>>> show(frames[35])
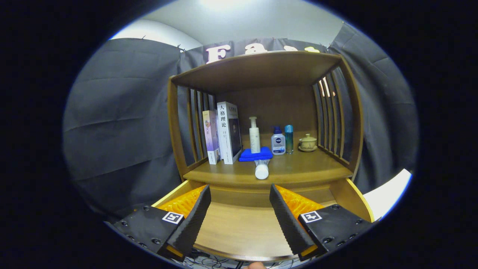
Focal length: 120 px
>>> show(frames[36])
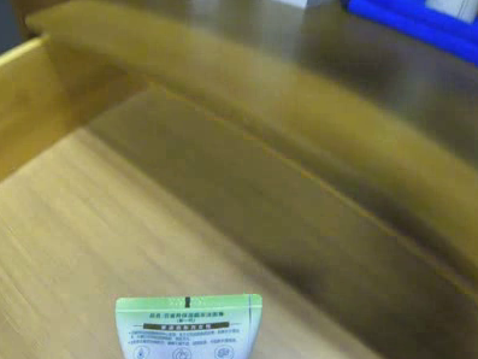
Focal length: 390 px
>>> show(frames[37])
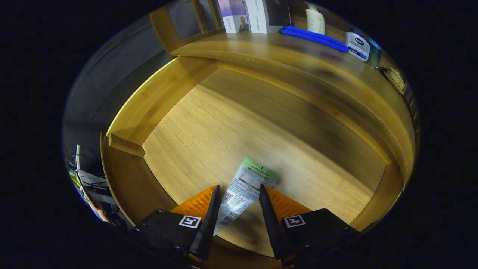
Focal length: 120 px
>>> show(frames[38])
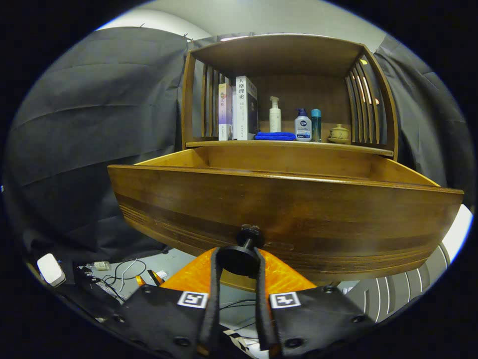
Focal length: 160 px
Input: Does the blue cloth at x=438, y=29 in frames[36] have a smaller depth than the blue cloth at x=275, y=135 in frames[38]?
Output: yes
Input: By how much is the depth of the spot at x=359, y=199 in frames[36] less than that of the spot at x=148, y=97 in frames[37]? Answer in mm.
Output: 27 mm
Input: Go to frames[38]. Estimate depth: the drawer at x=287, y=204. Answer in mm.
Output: 129 mm
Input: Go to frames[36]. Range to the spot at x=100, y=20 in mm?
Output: 225 mm
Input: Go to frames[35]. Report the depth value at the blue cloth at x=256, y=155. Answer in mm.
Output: 476 mm
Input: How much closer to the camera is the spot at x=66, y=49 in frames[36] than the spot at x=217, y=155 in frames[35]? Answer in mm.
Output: 237 mm
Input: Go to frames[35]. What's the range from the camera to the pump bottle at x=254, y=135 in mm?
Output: 520 mm
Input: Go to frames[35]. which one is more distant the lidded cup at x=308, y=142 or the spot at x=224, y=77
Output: the lidded cup at x=308, y=142
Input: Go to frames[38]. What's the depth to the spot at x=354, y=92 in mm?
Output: 409 mm
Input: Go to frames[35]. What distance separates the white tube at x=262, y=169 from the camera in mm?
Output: 312 mm
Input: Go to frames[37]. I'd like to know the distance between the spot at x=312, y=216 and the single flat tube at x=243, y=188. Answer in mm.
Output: 97 mm
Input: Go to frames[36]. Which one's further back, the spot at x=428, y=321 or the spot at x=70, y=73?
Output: the spot at x=70, y=73
